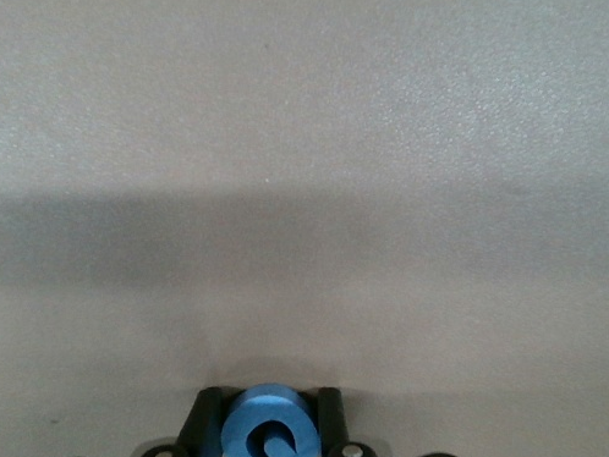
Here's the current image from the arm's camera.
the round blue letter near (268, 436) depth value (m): 0.15
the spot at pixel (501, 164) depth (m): 0.14
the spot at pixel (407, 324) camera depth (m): 0.15
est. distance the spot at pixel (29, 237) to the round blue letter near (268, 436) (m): 0.10
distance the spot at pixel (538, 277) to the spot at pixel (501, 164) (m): 0.04
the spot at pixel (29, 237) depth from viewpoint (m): 0.15
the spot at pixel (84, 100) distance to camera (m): 0.14
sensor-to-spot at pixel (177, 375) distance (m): 0.15
